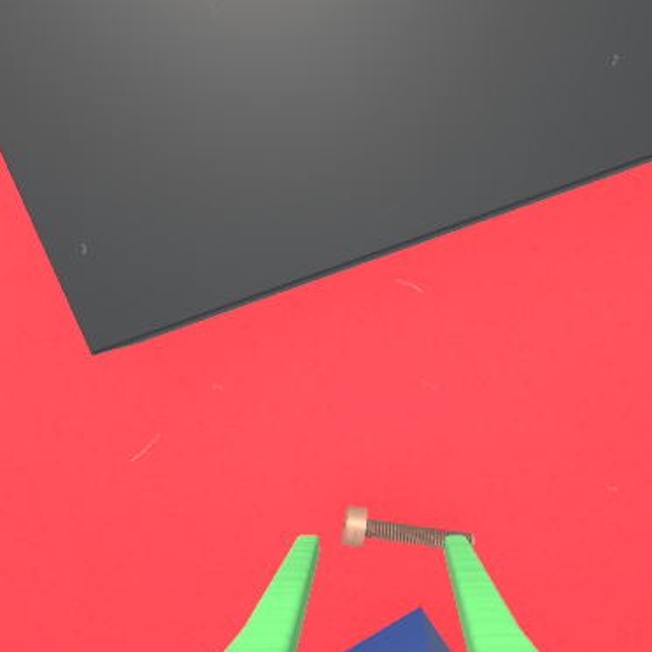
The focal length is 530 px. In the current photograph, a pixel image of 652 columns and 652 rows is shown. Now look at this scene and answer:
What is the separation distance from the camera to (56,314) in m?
0.16

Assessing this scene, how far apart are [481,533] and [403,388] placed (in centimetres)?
5.3

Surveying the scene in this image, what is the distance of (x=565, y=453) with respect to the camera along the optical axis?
0.15m

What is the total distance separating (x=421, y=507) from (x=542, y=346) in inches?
2.42

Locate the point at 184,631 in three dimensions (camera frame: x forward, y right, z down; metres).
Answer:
(0.166, -0.044, 0.098)

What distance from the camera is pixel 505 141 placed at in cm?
12.3

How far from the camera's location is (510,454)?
6.09 inches

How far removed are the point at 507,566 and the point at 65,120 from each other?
0.557 ft

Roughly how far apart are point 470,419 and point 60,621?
0.14 m

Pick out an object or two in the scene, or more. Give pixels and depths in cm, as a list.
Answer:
- bolt (393,530): 15.1 cm
- box (344,81): 12.5 cm

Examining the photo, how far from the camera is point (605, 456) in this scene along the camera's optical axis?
0.501 ft

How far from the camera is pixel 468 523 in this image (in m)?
0.16

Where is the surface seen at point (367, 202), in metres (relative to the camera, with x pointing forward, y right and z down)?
(0.127, 0.010, -0.028)

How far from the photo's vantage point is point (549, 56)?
0.12 meters

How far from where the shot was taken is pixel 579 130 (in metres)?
0.12
